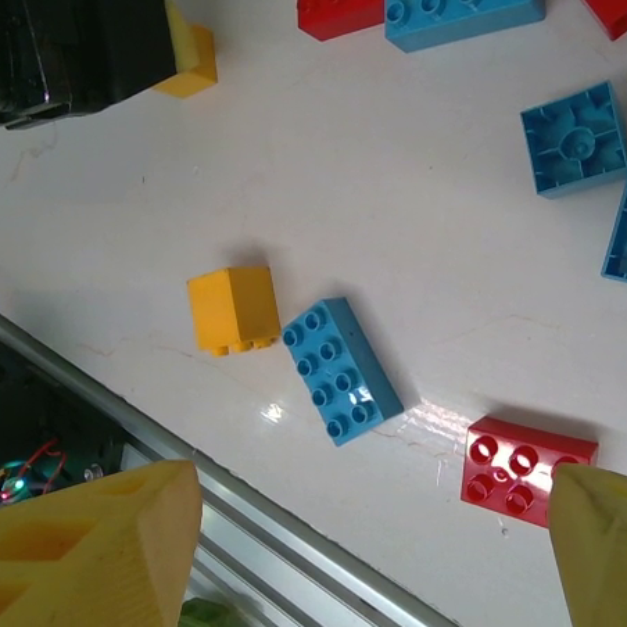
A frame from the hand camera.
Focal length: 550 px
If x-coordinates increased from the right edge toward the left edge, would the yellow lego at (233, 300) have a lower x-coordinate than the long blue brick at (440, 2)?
No.

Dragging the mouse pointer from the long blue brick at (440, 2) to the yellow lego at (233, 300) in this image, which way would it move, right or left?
Left.

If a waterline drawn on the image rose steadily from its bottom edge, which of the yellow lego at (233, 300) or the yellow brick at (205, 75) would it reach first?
The yellow lego.

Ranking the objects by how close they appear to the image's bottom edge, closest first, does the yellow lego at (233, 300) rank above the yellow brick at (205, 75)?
Yes.

